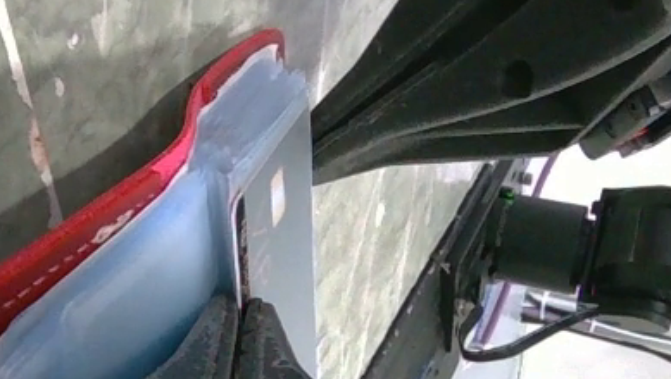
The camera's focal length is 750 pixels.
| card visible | Yes |
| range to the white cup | Not in view |
